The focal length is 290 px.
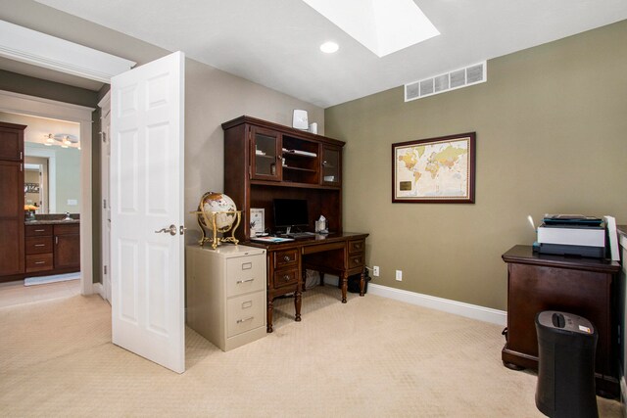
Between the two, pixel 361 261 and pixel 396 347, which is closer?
pixel 396 347

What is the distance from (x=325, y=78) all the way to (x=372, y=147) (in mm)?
1015

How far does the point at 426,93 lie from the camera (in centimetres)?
325

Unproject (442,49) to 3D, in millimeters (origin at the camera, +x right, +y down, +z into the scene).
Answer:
(1183, -1466, 2688)

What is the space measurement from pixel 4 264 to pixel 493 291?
19.9 ft

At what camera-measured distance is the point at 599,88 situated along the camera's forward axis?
7.67ft

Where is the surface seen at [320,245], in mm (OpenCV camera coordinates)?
(77, 379, 3062)

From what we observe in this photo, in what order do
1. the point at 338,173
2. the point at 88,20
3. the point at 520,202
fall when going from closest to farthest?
the point at 88,20 → the point at 520,202 → the point at 338,173

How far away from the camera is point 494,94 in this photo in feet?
9.25

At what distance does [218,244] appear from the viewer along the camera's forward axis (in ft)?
8.93

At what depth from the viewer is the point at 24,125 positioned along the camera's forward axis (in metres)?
4.07

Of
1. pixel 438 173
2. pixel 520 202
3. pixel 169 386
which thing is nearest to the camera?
pixel 169 386

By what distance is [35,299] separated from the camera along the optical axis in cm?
346

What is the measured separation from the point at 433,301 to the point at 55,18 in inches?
164

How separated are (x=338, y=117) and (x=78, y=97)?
325 centimetres

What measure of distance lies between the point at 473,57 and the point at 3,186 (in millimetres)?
5983

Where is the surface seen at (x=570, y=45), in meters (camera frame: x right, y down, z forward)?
(2.15, -1.37, 2.44)

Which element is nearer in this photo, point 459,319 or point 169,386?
point 169,386

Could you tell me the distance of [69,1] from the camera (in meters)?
2.07

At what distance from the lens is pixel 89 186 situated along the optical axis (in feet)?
11.9

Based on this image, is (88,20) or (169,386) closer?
(169,386)

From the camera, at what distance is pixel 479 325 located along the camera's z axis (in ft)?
9.09

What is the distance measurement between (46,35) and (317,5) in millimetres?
1950
